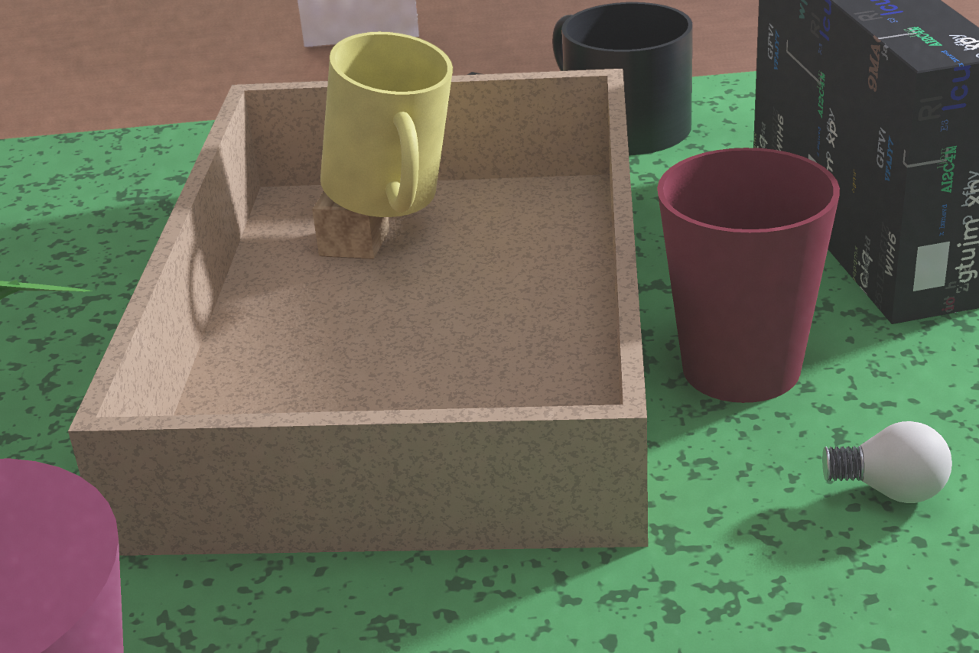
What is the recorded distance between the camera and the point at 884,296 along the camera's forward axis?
0.823 m

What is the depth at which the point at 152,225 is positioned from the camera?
97.7cm

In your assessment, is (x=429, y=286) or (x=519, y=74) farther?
(x=519, y=74)

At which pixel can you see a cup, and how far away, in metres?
(746, 272), 0.714 metres

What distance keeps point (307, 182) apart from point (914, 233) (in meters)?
0.417

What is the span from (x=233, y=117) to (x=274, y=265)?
103 mm

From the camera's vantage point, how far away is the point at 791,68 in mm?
899

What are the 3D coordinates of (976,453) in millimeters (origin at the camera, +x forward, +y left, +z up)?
(722, -240, -63)

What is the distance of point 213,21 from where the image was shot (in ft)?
10.502

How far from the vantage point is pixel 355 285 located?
0.889 metres

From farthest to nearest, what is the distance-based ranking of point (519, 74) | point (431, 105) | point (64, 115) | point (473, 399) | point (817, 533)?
point (64, 115) → point (519, 74) → point (431, 105) → point (473, 399) → point (817, 533)

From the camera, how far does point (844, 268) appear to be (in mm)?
872

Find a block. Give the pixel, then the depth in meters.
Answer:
(346, 231), 0.906 meters

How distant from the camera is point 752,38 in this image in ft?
9.591

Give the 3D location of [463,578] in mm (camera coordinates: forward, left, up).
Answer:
(672, 12, -116)

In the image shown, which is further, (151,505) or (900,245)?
(900,245)

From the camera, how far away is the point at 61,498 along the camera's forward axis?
1.812ft

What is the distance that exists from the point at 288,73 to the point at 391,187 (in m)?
2.131

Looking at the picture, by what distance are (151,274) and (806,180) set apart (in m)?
0.347
